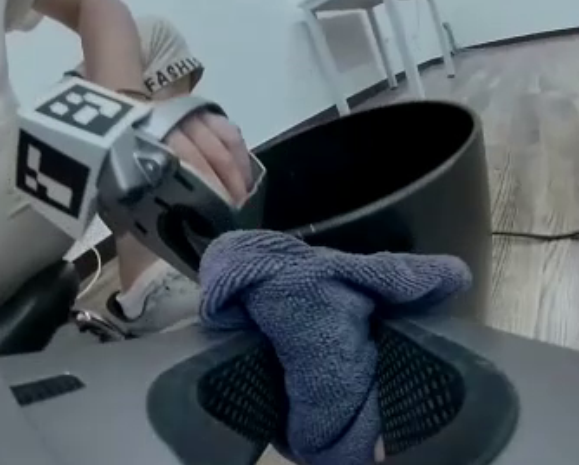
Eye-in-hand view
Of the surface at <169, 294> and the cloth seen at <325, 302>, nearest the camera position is the cloth seen at <325, 302>.
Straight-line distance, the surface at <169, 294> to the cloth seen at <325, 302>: sixteen inches.
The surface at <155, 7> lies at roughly thirty-six inches from the camera.
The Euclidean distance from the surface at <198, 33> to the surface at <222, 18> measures seven inches.
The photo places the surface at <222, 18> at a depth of forty-three inches.
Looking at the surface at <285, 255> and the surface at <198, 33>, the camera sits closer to the surface at <285, 255>.
